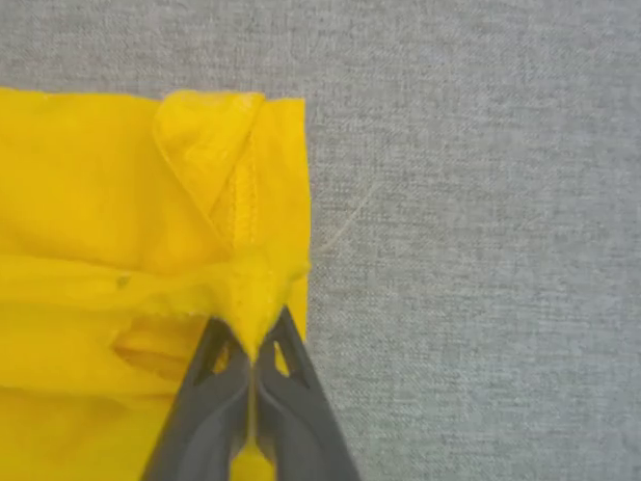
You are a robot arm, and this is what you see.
Q1. Estimate how far the spot at pixel (x=453, y=368) lies from the spot at pixel (x=618, y=291) in the physical scene. Round it.
A1. 0.05m

Q2. What's the camera depth reading for the spot at pixel (x=603, y=378)? Round it.
A2. 0.14m

Q3. Quick one: depth of the spot at pixel (x=512, y=160)? Round it.
A3. 0.14m

Q4. depth of the spot at pixel (x=476, y=466)
Round it.
A4. 0.13m

Q5. Estimate the real-world distance between the spot at pixel (x=476, y=466) and the spot at pixel (x=603, y=378). Round it.
A5. 0.04m

